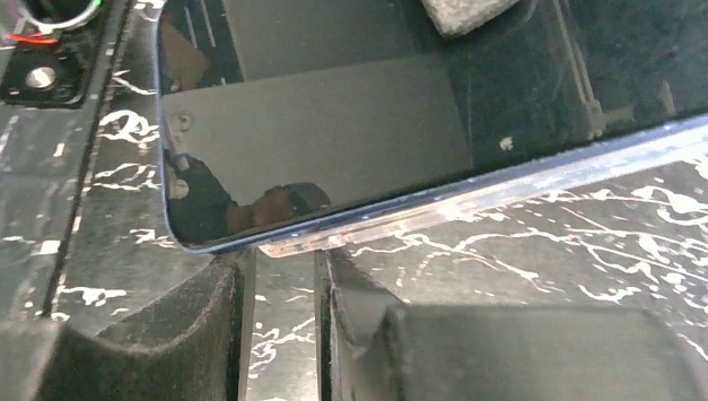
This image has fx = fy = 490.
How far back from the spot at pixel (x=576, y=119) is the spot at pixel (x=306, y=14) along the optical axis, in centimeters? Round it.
Estimated 2 centimetres.
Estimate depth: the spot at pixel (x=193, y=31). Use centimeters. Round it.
Roughly 11 centimetres from the viewpoint.
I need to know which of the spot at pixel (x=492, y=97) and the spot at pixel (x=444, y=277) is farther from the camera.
The spot at pixel (x=444, y=277) is the farther one.
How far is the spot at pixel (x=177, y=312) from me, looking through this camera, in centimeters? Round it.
About 8 centimetres from the camera.
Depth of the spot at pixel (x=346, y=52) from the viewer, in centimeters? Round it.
Somewhere near 9 centimetres.
